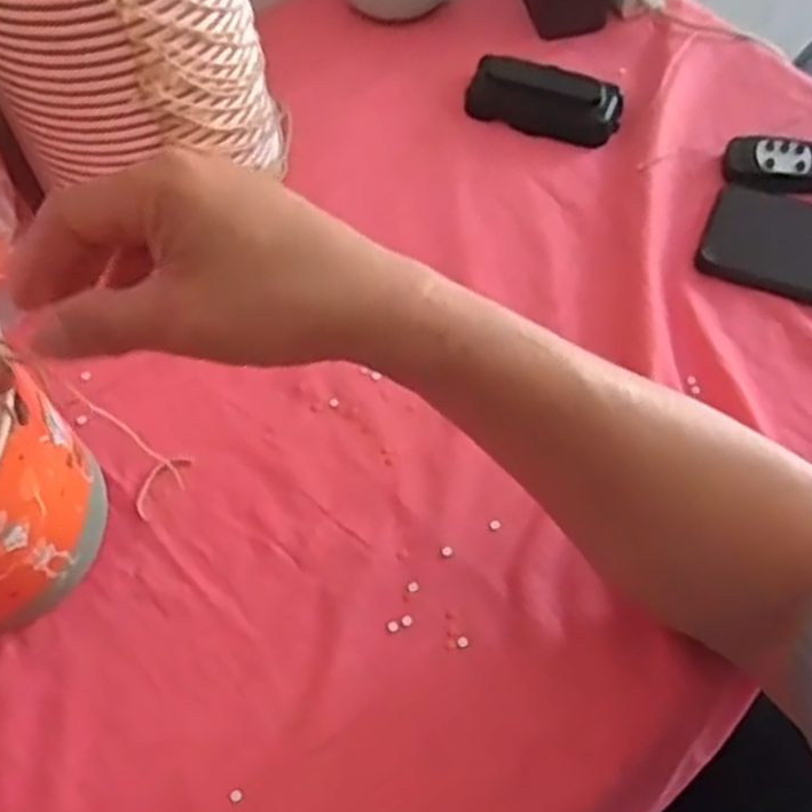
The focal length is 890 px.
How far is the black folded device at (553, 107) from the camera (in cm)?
62.9
